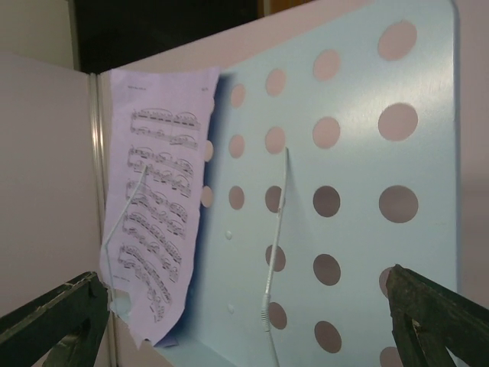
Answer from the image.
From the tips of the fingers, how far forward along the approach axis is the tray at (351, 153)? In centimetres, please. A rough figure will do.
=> Roughly 9 centimetres ahead of the tips.
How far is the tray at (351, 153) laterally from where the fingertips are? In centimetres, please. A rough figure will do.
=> 6 centimetres to the right, roughly.
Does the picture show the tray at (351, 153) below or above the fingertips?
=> The tray at (351, 153) appears above the fingertips in the picture.
